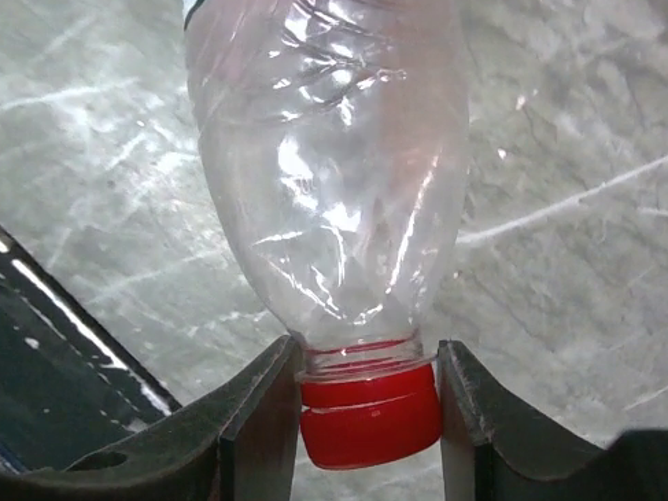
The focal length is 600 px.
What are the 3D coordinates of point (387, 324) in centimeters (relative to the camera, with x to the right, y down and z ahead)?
(1.2, 1.7, 13.1)

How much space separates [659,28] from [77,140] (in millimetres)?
199

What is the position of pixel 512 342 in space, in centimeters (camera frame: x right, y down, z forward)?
(6.3, 3.3, 20.4)

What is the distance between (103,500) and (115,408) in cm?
19.7

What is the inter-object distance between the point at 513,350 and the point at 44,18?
0.647 ft

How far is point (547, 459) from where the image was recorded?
7.0 cm

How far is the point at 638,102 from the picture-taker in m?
0.188

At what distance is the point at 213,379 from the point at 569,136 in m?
0.152

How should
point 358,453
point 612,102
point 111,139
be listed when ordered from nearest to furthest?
1. point 358,453
2. point 612,102
3. point 111,139

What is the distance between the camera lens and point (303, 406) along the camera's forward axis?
0.133 m

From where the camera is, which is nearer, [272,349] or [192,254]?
[272,349]

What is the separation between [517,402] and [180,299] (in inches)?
6.00

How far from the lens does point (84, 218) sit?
222 millimetres

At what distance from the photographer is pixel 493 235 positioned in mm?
201

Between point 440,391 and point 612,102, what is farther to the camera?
point 612,102

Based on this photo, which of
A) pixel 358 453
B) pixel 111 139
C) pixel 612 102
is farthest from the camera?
pixel 111 139

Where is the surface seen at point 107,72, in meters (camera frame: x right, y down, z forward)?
(-0.076, -0.060, 0.214)

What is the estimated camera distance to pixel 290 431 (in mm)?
122

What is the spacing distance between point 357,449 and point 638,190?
0.133m

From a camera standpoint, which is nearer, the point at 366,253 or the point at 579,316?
the point at 366,253

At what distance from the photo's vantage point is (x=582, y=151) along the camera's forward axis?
19.2 cm

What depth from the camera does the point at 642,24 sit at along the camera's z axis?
0.606ft

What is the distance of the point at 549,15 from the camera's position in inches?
7.44
